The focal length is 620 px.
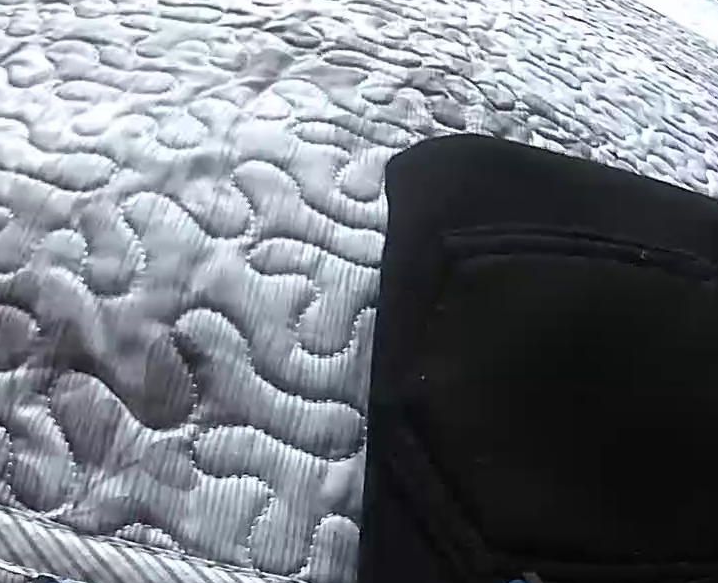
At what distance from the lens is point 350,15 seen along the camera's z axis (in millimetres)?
313

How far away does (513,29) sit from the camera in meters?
0.37

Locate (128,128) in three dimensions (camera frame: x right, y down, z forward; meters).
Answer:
(-0.083, -0.064, 0.214)

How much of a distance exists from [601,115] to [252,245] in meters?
0.25

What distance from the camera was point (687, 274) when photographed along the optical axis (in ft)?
0.58

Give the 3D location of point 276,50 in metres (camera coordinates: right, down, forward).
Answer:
(-0.035, -0.115, 0.273)

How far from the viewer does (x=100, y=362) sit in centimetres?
16.0

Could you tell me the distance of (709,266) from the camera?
0.18m

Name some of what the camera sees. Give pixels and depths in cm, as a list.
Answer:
- stitched back pocket (576, 423): 14.4 cm
- quilted bed (6, 293): 16.2 cm

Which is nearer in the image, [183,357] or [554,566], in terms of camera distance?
[554,566]

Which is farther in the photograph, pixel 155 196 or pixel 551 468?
pixel 155 196

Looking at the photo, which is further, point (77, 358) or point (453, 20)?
point (453, 20)

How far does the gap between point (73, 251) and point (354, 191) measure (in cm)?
10.0

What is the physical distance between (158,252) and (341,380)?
6.8cm

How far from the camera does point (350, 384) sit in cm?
17.8

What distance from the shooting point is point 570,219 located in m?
0.17

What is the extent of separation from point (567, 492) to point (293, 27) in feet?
0.82

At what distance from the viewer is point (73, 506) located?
13.9cm
